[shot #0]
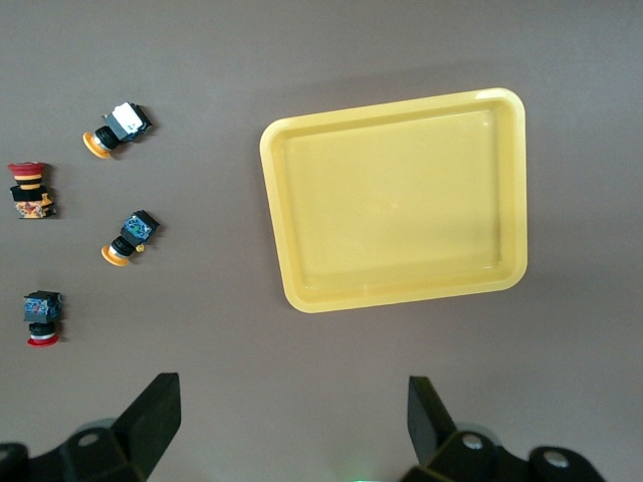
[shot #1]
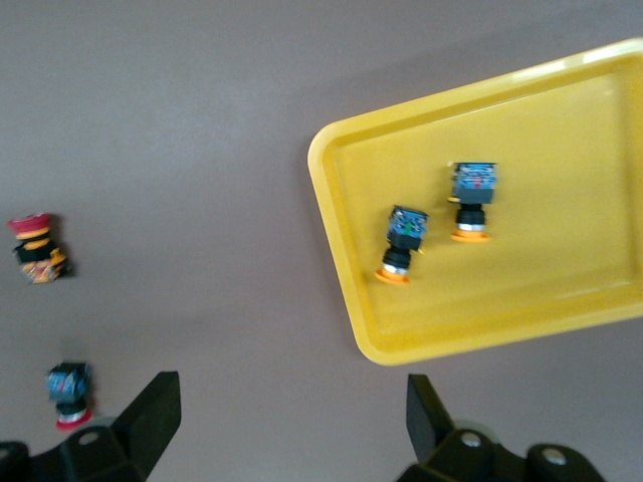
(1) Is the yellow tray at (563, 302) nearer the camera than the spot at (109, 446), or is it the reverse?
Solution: spot at (109, 446)
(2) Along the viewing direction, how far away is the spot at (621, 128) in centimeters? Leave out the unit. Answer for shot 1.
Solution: 37.5
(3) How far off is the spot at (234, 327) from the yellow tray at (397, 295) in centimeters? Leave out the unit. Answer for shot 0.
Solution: 24.9
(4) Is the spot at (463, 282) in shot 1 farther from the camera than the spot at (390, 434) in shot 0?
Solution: no
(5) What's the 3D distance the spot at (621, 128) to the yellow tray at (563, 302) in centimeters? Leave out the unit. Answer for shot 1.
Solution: 18.5
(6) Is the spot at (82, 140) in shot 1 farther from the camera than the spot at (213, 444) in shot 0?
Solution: no
